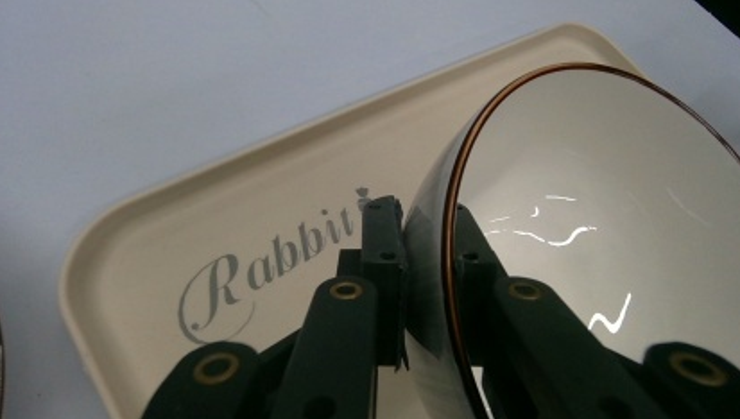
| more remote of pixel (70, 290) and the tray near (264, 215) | the tray near (264, 215) |
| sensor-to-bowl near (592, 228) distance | 12.7cm |
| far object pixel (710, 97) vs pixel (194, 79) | pixel (710, 97) |
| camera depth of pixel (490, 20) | 29.3cm |
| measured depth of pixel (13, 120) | 17.1cm |
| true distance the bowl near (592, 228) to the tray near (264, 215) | 13.3cm |
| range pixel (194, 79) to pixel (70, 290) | 11.8cm |
